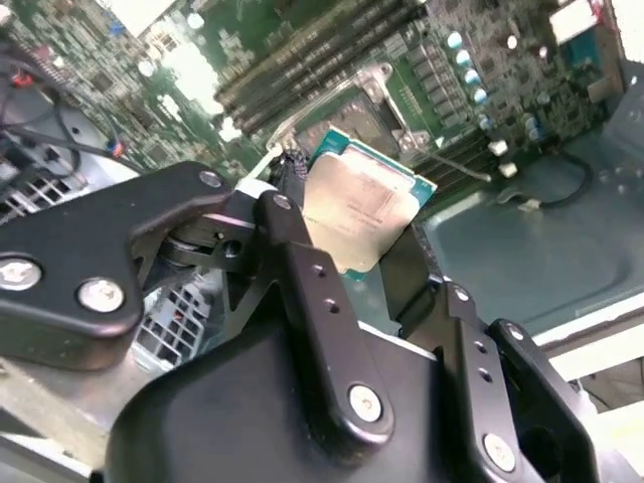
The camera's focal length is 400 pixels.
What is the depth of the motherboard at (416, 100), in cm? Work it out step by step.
Physical size ≈ 33.7 cm
Endpoints: (94, 100), (604, 100)
Size in the image = 604 − 94 = 510 px
Distance from the camera = focal length × physical size ÷ size in the image = 400 × 33.7 ÷ 510 = 26.4 cm
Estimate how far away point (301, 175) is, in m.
0.14
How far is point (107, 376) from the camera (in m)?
0.06
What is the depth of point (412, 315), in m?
0.13
